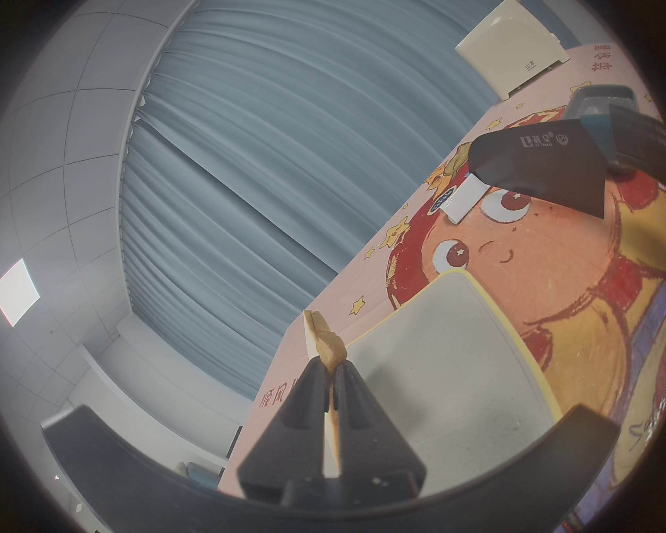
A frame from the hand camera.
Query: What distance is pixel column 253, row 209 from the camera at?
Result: 97.1 cm
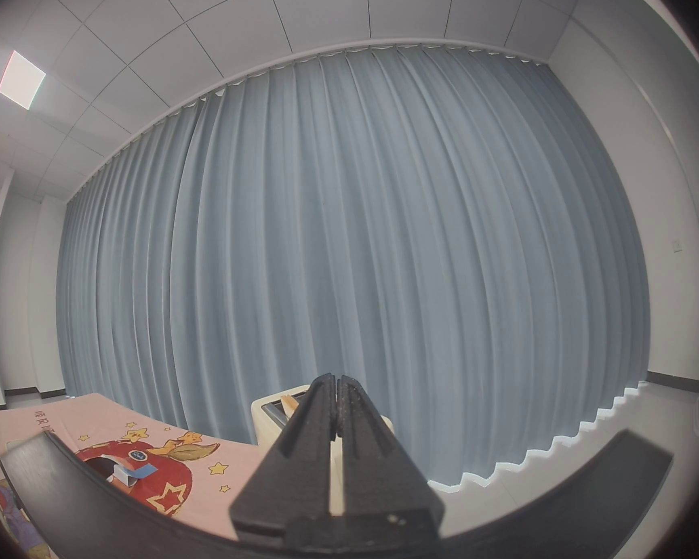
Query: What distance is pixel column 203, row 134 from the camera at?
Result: 108.2 cm
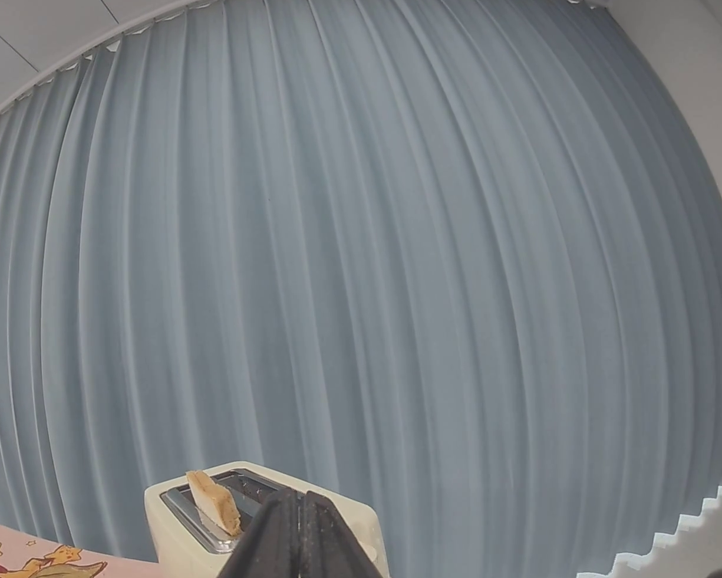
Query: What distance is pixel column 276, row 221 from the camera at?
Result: 94.3 cm
